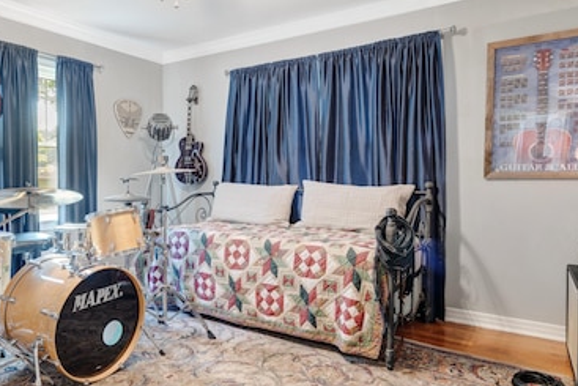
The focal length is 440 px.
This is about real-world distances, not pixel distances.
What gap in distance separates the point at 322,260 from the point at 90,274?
54.6 inches

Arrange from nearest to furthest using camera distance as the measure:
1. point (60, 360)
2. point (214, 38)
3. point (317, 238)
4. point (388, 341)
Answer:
point (60, 360) < point (388, 341) < point (317, 238) < point (214, 38)

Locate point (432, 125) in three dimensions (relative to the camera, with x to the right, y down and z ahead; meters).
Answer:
(1.05, -0.52, 3.48)

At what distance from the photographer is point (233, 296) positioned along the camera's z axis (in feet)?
10.2

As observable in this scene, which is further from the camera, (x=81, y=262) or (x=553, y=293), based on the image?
(x=553, y=293)

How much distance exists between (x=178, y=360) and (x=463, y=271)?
2.18 metres

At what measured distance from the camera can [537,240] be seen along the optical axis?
3.26 m

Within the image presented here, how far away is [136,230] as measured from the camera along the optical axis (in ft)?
8.82

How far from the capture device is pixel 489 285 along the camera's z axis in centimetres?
341

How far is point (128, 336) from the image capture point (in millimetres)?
2411

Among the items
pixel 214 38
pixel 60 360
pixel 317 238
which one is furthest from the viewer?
pixel 214 38

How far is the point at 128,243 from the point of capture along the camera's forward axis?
8.57ft

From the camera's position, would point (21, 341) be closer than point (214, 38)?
Yes

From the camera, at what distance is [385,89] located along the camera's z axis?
3.65 meters

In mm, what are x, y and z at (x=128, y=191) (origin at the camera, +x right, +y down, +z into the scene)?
(-1695, -19, 4384)

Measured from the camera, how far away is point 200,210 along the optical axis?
4595 millimetres

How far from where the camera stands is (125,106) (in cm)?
432

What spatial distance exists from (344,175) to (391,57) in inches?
40.1

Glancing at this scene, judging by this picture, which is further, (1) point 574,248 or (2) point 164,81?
(2) point 164,81

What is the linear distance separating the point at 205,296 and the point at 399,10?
2717mm

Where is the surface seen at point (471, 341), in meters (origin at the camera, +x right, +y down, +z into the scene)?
(1.17, 0.97, 3.10)

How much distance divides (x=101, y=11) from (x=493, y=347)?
3838 mm

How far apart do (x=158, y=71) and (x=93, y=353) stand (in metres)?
3.42
